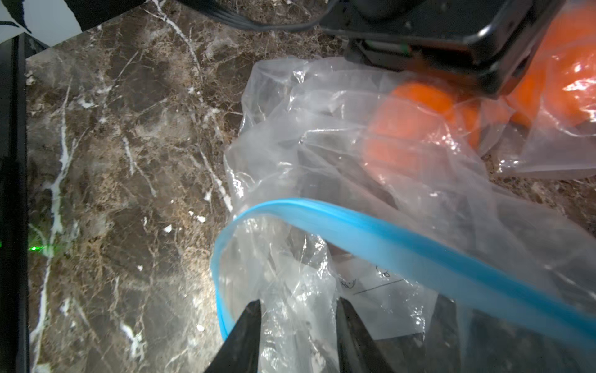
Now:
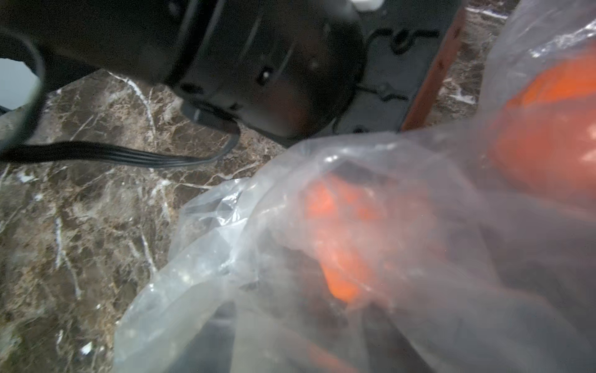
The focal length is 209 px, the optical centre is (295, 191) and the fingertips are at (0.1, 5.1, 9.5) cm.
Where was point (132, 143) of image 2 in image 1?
[179, 77]
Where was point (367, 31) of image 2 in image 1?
out of view
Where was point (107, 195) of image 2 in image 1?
[164, 120]
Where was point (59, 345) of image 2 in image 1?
[145, 226]
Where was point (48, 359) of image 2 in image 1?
[139, 235]
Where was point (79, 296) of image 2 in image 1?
[155, 194]
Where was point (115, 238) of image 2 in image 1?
[177, 153]
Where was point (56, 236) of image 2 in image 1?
[125, 151]
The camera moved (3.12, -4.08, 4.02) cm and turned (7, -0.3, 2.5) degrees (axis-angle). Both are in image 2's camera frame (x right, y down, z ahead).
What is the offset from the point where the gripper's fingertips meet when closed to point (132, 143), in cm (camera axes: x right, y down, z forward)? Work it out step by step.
Match in image 1: (179, 77)
Lens distortion: small
With the camera's turn undone = (179, 77) rotated by (-7, 0.3, -2.5) degrees = (183, 113)
Disparity in x = 183 - 132 = 51 px
Pixels from centre = 183 - 295 = -112 px
Depth = (focal length * move right - pixels from centre * move ahead) / disparity = (209 * 3.12 - (-112) * 4.02) / 51 = (652.08 - (-450.24)) / 51 = 1102.32 / 51 = 21.6 cm
Right of the camera ~ -16.9 cm
Down from the camera ~ -4.7 cm
From the fingertips = (right, down, depth) - fingertips = (-16.9, -4.7, 21.6) - (0.1, 5.1, 9.5) = (-17.0, -9.8, 12.1) cm
Is that point where the fingertips would close? no
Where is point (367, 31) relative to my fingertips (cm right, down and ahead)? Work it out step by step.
Match in image 1: out of view, so can't triangulate
Depth by eye ~ 8.1 cm
Right of the camera ~ 2.8 cm
Down from the camera ~ -5.8 cm
From the fingertips = (right, down, depth) - fingertips = (2.8, -5.8, 8.1) - (0.1, 5.1, 9.5) = (2.7, -10.9, -1.4) cm
Is that point where the fingertips would close? no
